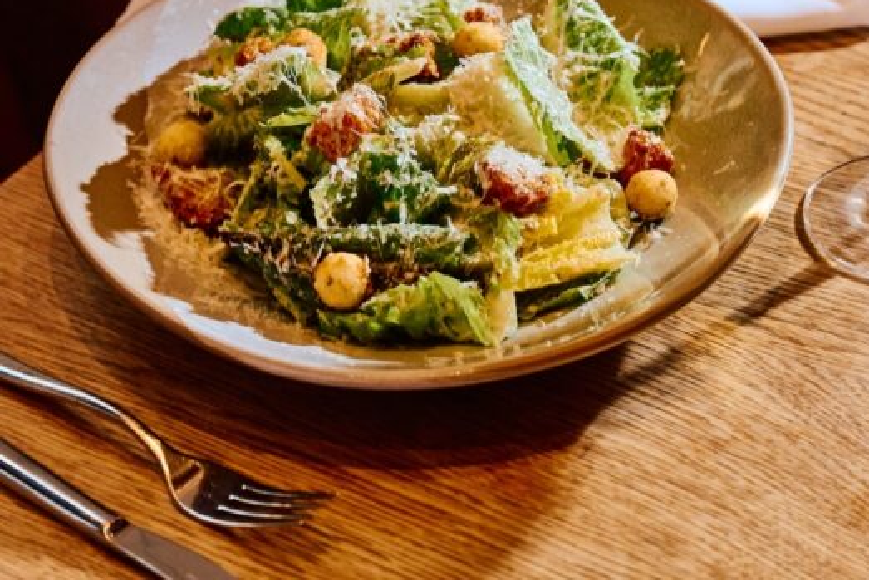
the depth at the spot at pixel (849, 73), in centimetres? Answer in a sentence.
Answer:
Along the camera's viewing axis, the spot at pixel (849, 73) is 76.8 cm out.
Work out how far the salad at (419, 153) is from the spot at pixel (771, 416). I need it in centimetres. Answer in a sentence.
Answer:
The spot at pixel (771, 416) lies at a distance from the salad at (419, 153) of about 13.8 cm.
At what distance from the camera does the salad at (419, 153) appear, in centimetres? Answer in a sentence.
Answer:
The salad at (419, 153) lies at roughly 65.4 cm from the camera.
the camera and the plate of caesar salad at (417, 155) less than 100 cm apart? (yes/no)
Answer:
Yes.
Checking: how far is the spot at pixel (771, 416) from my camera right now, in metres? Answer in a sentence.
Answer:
Relative to the camera, the spot at pixel (771, 416) sits at a depth of 0.616 m.
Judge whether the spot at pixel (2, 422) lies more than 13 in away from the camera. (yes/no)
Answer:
Yes.
